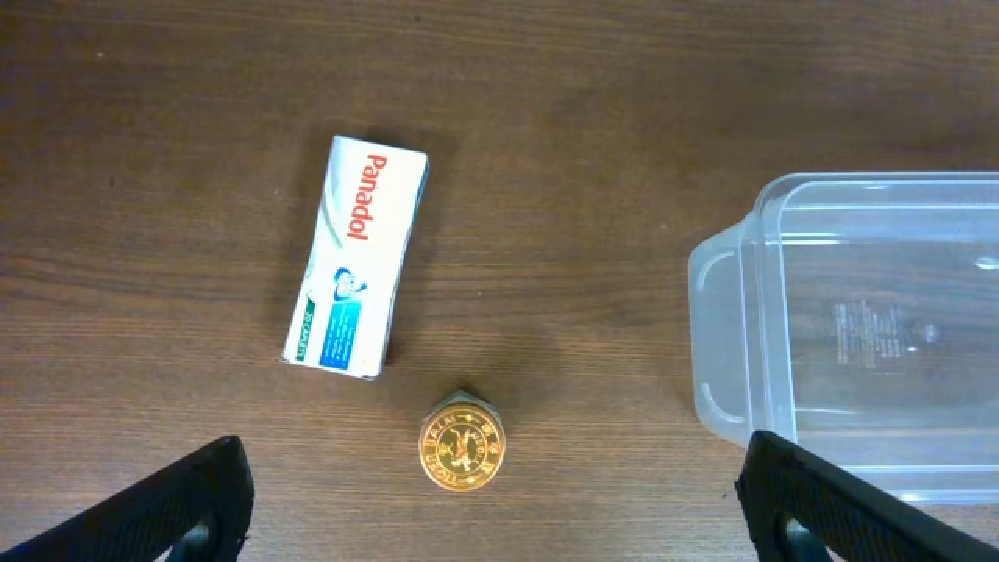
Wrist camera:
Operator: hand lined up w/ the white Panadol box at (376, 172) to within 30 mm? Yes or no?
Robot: no
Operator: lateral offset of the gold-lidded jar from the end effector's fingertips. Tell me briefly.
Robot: Just about 17 mm left.
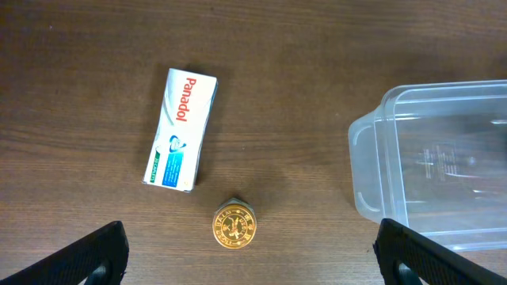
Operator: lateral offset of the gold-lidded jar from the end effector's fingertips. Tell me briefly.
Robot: Just about 17 mm left.
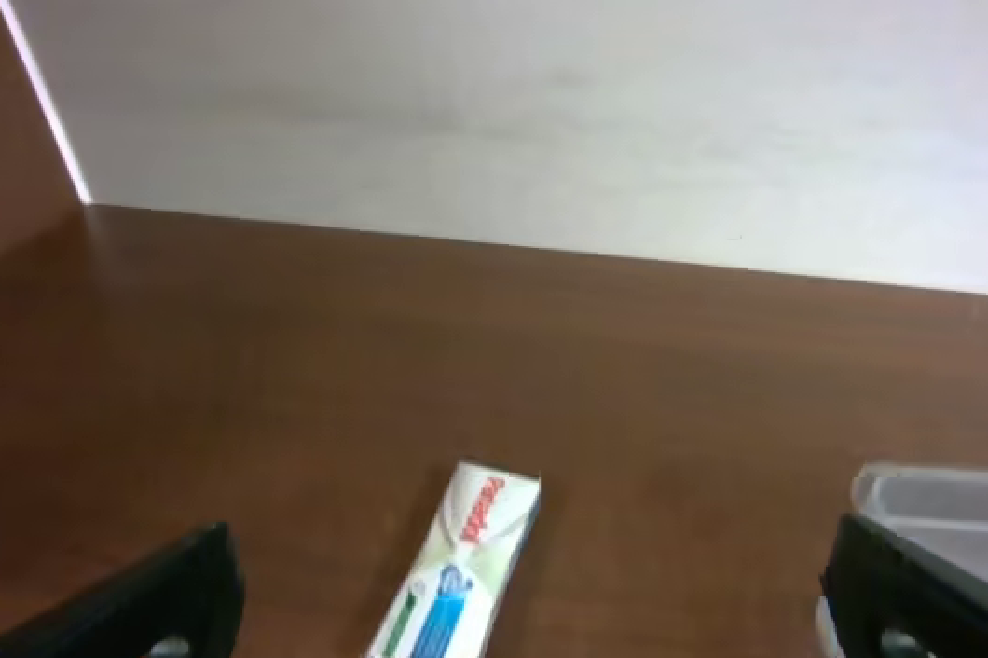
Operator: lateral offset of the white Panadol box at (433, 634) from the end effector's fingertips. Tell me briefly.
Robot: Just about 47 mm left.
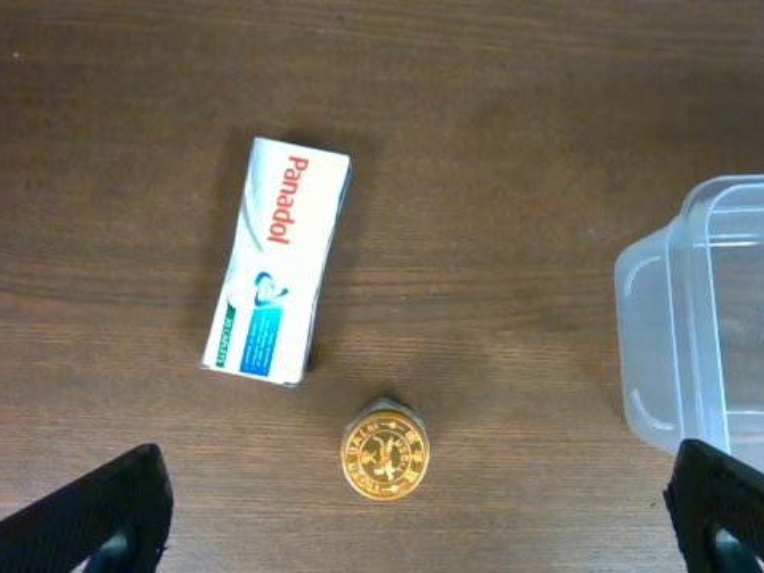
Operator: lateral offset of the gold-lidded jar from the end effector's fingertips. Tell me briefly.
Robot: Just about 17 mm left.
